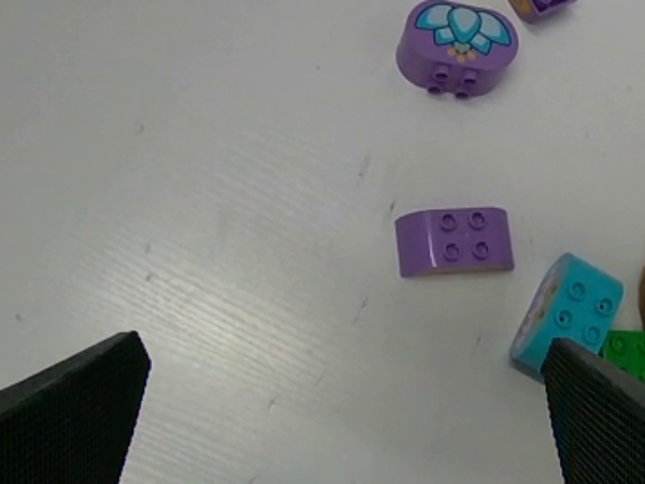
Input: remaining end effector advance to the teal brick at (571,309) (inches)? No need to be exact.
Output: It's 5 inches.
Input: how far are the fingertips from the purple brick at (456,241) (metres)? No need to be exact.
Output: I'd put it at 0.22 metres.
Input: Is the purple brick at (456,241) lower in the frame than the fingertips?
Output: No.
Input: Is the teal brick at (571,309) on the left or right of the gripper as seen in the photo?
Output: Easy: right.
